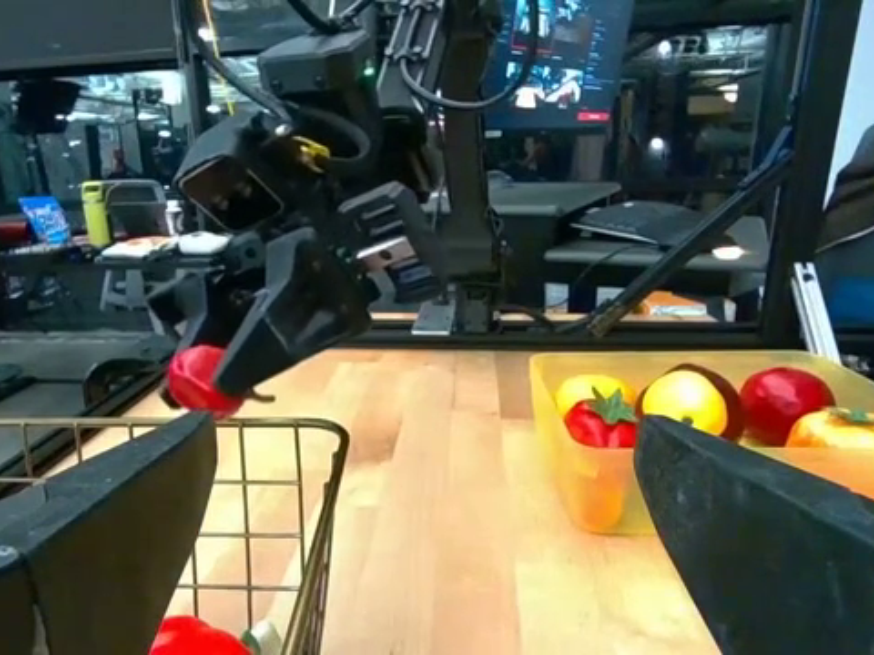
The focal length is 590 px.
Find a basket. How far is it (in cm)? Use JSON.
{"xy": [254, 581], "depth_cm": 36.4}
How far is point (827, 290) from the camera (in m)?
1.12
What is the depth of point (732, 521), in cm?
8.3
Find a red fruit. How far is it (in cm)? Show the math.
Pixel: (783, 393)
Endpoints: (747, 427), (810, 375)
Size in pixels = √((810 − 747)² + (427 − 375)²) = 82 px
True size ≈ 5.4 cm
Distance from the camera = focal length × true size ÷ size in pixels = 590 × 5.4 ÷ 82 = 38.9 cm
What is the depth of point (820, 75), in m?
0.63
